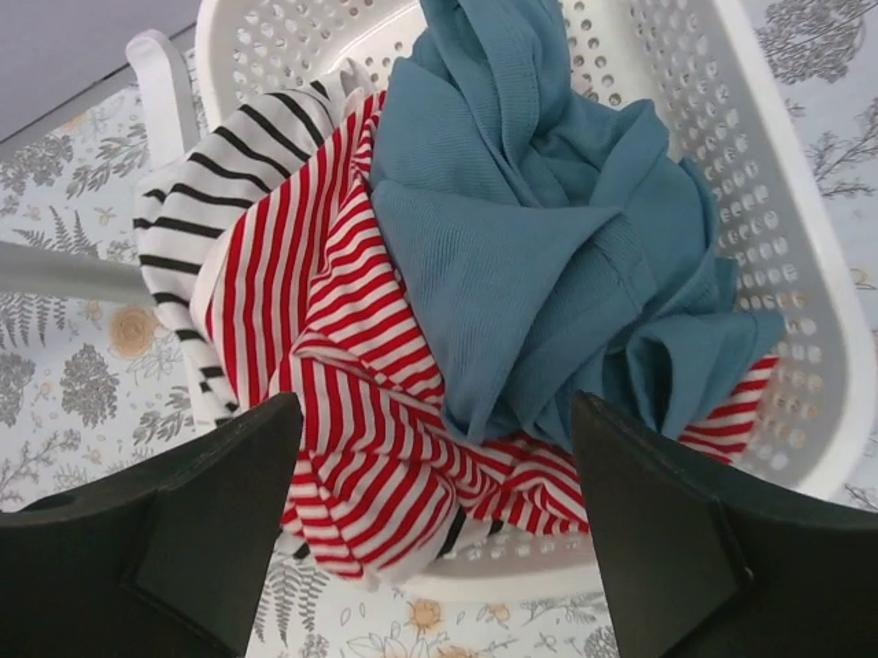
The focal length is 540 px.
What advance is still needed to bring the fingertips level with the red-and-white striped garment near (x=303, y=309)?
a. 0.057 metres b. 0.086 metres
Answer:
b.
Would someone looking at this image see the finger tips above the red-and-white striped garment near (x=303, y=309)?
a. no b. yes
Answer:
a.
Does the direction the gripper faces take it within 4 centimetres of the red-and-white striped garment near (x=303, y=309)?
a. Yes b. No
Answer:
b.
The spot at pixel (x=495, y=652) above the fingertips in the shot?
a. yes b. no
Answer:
b.
